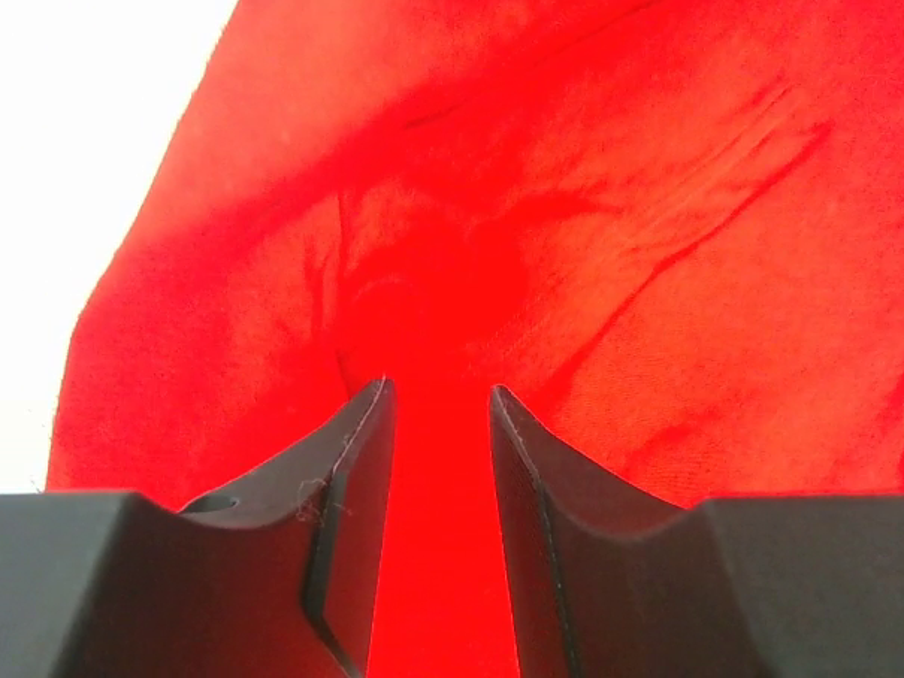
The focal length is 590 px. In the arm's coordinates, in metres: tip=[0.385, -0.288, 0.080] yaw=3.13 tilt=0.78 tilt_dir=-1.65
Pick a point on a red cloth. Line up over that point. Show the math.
Red cloth: at (625, 191)
Going straight down, the gripper lands at: (429, 360)
Offset right in the picture ≈ 0.068 m
Offset up in the picture ≈ 0.059 m
Picture right, in the arm's axes = (cos(yaw), sin(yaw)) = (cos(3.13), sin(3.13)) = (-1.000, 0.012)
Picture up, in the arm's axes = (-sin(yaw), cos(yaw)) = (-0.012, -1.000)
Move = offset right × picture right + offset up × picture up = 0.068 × (-1.000, 0.012) + 0.059 × (-0.012, -1.000) = (-0.069, -0.058) m
New position = tip + move = (0.385, -0.288) + (-0.069, -0.058) = (0.316, -0.346) m
Distance to move = √((-0.069)² + (-0.058)²) = 0.090 m
Already lined up (within 0.02 m)? 0.090 ≥ 0.02, so no
